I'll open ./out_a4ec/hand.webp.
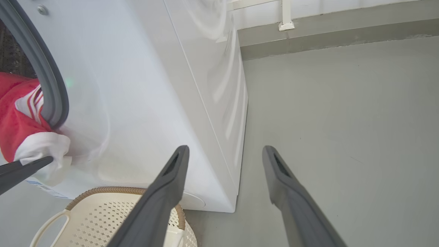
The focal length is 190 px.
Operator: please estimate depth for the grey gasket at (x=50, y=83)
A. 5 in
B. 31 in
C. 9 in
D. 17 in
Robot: C. 9 in
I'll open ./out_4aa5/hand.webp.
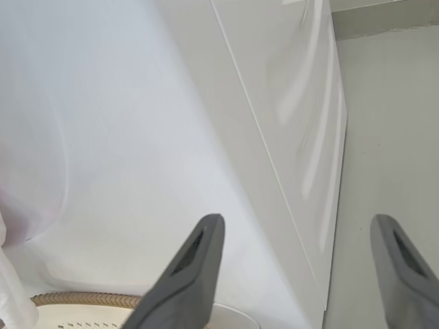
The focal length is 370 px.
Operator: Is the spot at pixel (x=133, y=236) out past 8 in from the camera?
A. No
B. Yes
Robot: B. Yes
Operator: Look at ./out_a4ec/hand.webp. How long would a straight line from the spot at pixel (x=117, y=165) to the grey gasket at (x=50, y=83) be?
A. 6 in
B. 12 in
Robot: A. 6 in
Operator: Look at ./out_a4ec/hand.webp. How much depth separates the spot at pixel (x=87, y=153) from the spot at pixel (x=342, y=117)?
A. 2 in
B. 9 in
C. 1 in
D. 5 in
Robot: B. 9 in
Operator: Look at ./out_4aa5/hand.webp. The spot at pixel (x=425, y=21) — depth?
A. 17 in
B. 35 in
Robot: B. 35 in
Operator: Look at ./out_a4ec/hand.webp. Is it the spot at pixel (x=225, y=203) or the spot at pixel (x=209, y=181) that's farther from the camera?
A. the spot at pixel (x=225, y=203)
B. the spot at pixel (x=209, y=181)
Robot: A. the spot at pixel (x=225, y=203)
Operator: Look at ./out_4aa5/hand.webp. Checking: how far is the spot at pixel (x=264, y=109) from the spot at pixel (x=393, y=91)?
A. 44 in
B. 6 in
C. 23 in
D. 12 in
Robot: C. 23 in
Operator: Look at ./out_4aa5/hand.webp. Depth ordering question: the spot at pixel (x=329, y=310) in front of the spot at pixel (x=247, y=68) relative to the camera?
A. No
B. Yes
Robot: A. No
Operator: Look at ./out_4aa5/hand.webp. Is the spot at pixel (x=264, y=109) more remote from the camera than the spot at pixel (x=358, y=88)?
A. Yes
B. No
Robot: B. No
